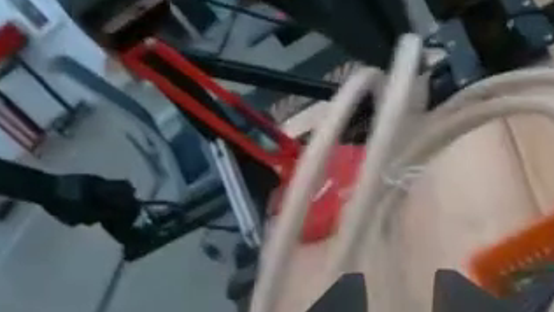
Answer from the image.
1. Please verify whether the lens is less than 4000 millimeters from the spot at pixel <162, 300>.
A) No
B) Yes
B
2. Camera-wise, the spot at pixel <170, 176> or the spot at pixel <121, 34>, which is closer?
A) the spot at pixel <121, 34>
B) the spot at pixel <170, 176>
A
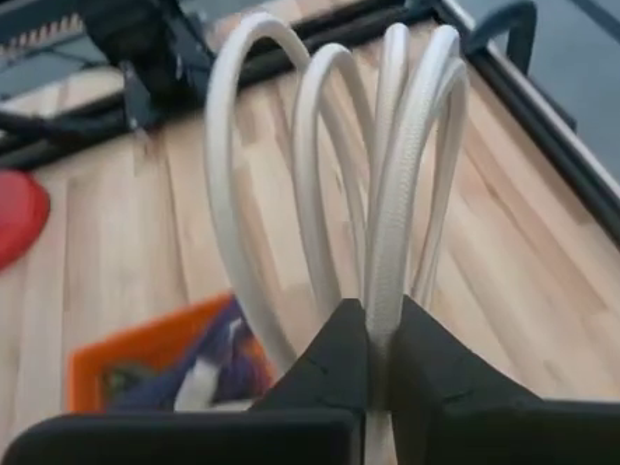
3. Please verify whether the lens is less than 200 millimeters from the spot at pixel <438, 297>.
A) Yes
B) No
B
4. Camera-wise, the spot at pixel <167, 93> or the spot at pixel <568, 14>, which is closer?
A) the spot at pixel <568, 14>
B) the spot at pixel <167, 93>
B
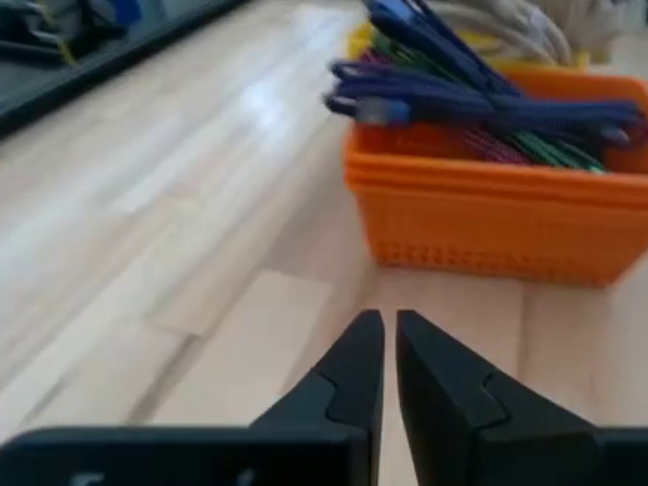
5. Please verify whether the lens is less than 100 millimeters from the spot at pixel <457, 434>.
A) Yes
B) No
A
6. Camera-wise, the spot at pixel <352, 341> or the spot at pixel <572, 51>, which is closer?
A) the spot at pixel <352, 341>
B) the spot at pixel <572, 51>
A
